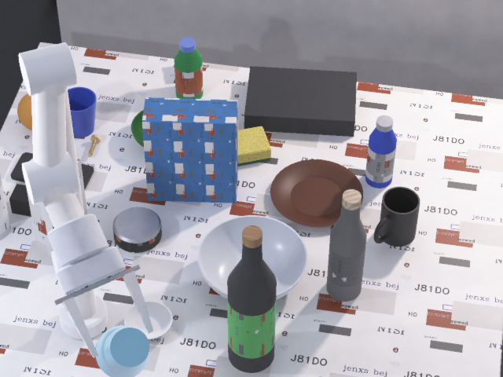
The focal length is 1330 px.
From this vantage point, how far off is the bowl at 276,252 in m? Tell me briefly. I'd estimate 2.32 meters.
How far does the camera sit from the cup at 82,111 in m? Tell me briefly. Around 2.47 meters.
Need to know the nearer one: the plate at 313,192 or the bottle at 251,307. Tell me briefly. The bottle is in front.
The point at 328,119 is how far from the camera in m? Tell me briefly. Its depth is about 2.51 meters.
